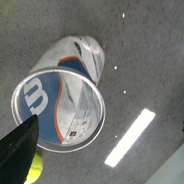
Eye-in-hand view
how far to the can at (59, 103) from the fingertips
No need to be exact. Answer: 75 mm
